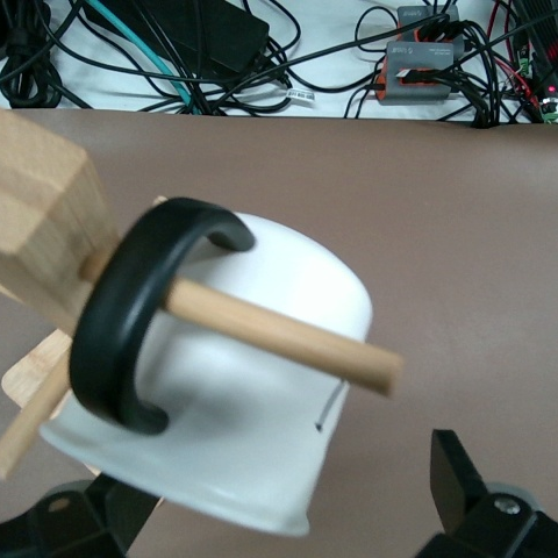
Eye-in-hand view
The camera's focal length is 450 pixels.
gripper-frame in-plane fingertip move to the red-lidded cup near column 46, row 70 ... Can't see any red-lidded cup
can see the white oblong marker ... No
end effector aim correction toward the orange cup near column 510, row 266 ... Not in the image
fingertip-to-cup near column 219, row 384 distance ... 61 millimetres
